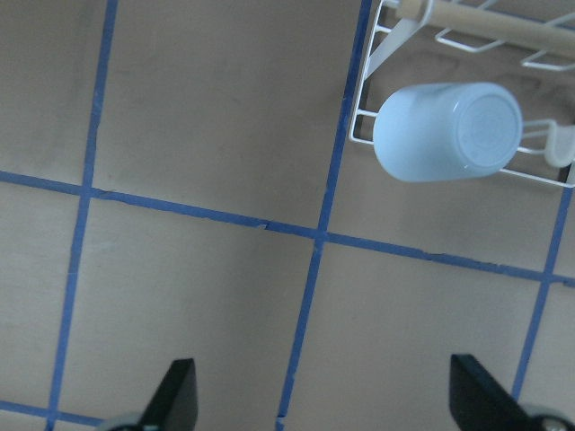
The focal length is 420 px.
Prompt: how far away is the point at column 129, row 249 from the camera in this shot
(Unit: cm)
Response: From where the picture was taken, the point at column 129, row 249 is about 42.2 centimetres away.

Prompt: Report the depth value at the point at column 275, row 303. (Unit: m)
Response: Looking through the camera, the point at column 275, row 303 is about 0.429 metres away.

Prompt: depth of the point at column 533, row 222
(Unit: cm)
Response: The point at column 533, row 222 has a depth from the camera of 42.2 centimetres.

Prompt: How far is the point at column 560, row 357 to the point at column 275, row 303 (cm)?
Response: Straight-line distance, the point at column 560, row 357 to the point at column 275, row 303: 30.6 centimetres.

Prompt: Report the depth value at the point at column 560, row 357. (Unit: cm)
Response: The point at column 560, row 357 lies at roughly 43.7 centimetres from the camera.

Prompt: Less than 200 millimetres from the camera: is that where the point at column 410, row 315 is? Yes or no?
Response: no

